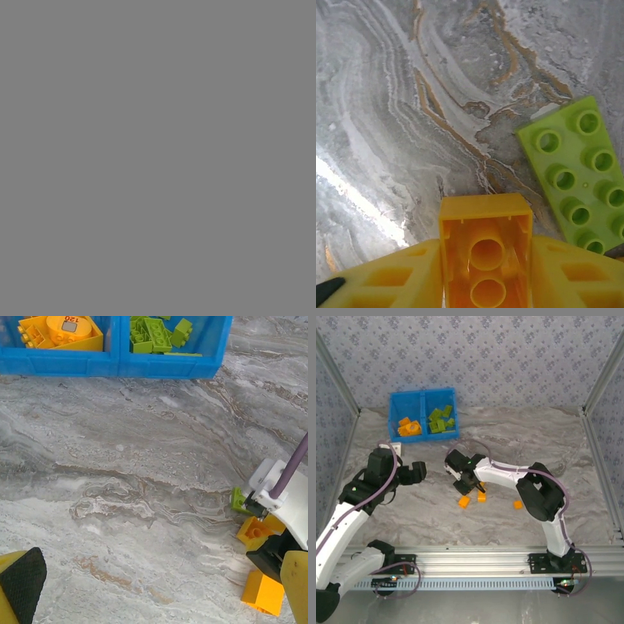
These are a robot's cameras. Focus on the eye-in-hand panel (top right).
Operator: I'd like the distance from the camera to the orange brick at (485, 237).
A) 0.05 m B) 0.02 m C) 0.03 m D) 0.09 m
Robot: D
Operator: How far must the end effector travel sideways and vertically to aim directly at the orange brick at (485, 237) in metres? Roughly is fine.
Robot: Left by 0.00 m, up by 0.01 m.
